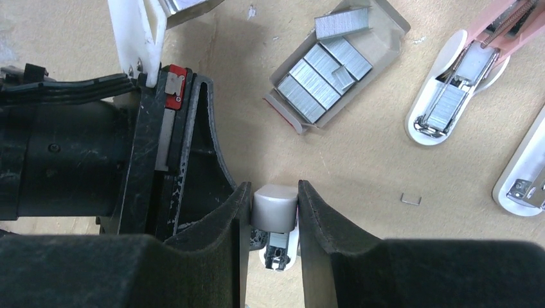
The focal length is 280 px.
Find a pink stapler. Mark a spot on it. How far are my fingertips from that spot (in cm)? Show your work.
Where the fingertips would meet: at (274, 187), depth ≈ 15.0 cm
Pink stapler: at (472, 61), depth ≈ 15.1 cm
Ahead = object depth - fingertip depth = 15.1 - 15.0 = 0.1 cm
Right of the fingertips ≈ 10.8 cm
Down from the fingertips ≈ -6.8 cm
Total distance = √(ahead² + right² + down²) = √(0.1² + 10.8² + (-6.8)²) = 12.8 cm
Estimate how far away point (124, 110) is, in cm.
12.9
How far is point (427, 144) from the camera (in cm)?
17.5
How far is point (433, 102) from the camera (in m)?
0.165
